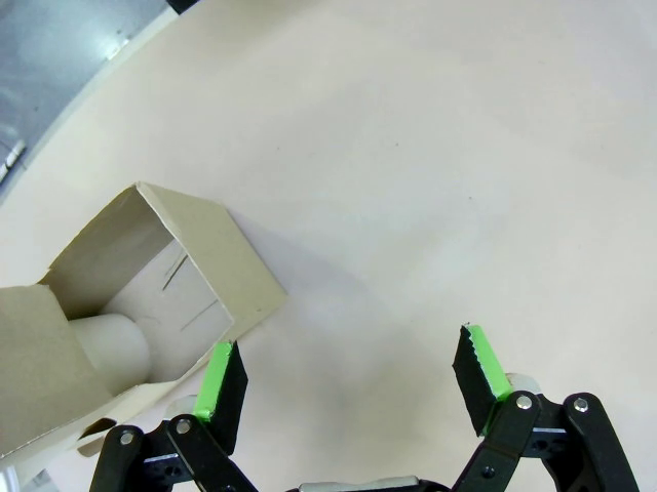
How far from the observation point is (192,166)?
25.7 centimetres

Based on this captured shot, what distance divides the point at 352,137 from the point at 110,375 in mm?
222

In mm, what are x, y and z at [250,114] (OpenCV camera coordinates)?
(-56, -99, 252)

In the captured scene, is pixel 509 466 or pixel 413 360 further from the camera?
pixel 413 360

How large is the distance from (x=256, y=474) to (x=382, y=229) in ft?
0.66

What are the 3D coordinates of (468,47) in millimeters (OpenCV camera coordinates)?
(102, -149, 231)

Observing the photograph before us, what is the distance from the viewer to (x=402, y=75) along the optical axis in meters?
0.24

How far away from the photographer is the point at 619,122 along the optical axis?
211 millimetres

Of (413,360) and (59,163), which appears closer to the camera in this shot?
(413,360)

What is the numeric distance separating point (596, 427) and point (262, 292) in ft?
0.56

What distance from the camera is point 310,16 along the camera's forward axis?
250mm

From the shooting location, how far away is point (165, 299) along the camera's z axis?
0.837ft

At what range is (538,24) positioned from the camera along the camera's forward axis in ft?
0.73

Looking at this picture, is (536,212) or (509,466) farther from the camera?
(536,212)

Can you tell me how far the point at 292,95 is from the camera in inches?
9.78

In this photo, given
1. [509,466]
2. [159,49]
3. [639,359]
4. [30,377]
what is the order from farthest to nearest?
[159,49] > [639,359] > [30,377] > [509,466]

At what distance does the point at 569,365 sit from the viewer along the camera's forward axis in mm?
212

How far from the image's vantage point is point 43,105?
1.39m

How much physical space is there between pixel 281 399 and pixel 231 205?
0.14 meters

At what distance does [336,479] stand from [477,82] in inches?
11.75

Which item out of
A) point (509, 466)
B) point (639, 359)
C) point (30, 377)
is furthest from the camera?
point (639, 359)

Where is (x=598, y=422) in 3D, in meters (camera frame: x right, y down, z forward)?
(0.071, 0.045, 0.072)

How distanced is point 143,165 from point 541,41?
327 millimetres
